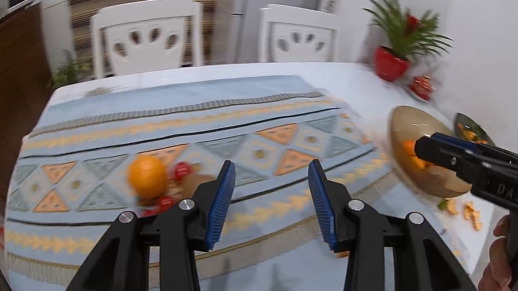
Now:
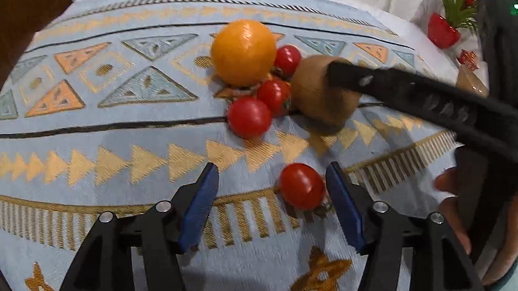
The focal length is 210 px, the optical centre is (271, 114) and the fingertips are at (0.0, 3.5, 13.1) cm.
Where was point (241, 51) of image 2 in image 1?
[142, 182]
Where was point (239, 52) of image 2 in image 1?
[141, 183]
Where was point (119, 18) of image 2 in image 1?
[78, 138]
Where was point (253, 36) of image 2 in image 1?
[145, 171]
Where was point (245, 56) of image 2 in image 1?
[145, 184]
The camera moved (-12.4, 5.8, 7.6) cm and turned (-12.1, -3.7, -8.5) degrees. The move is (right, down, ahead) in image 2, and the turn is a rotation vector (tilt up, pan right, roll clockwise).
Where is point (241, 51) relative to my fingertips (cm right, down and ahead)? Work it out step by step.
Same point in image 1: (142, 182)
Lens distortion: too large to triangulate
Depth ≈ 14.5 cm
Right of the camera ≈ -2.1 cm
Down from the camera ≈ -4.5 cm
Offset = (right, down, depth) − fingertips = (-2.1, -4.5, 14.5) − (0.0, 3.5, 13.1) = (-2.1, -8.0, 1.4) cm
Would the fingertips close on that exact spot? no
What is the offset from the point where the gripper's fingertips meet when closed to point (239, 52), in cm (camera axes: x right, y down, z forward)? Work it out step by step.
Same point in image 1: (141, 183)
Lens distortion: too large to triangulate
Depth ≈ 14.4 cm
Right of the camera = (x − centre x) × depth / focal length = (239 − 271) × 14.4 / 210 = -2.2 cm
Down from the camera = (y − centre y) × depth / focal length = (52 − 114) × 14.4 / 210 = -4.3 cm
Offset = (right, down, depth) − fingertips = (-2.2, -4.3, 14.4) − (0.0, 3.5, 13.1) = (-2.2, -7.8, 1.3) cm
Would the fingertips close on that exact spot? no
